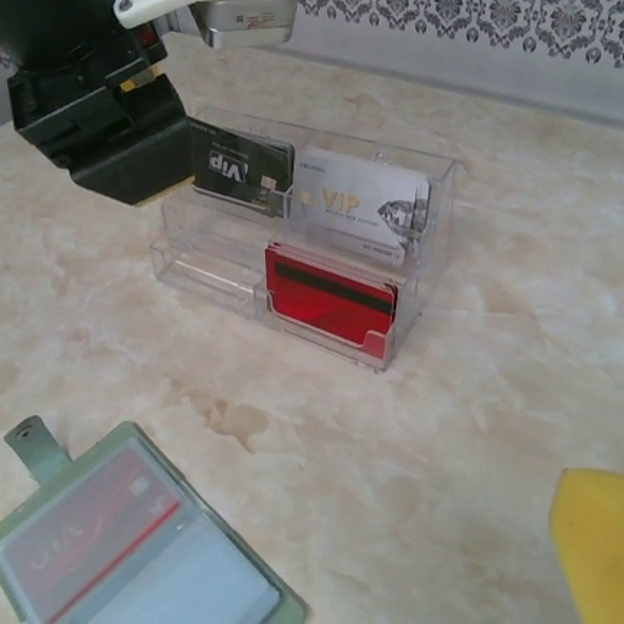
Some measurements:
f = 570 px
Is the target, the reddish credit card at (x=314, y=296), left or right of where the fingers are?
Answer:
right
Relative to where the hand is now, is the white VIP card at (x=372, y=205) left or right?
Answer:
right
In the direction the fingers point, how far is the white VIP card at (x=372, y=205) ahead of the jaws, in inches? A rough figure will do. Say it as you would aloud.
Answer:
eleven inches
